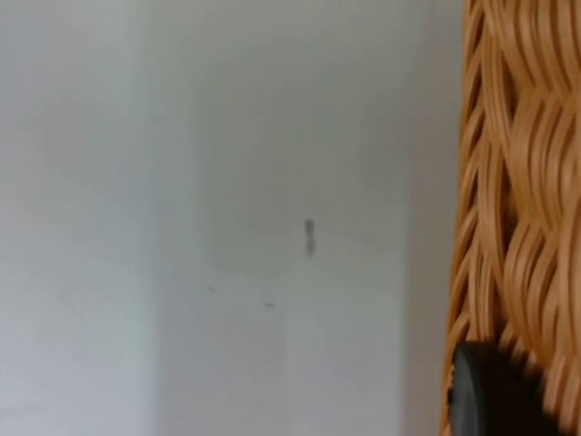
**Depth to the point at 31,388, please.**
6.7 in

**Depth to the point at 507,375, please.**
4.6 in

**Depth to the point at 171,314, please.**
7.1 in

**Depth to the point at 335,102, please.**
7.2 in

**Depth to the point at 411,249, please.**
8.0 in

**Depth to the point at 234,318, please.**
7.4 in

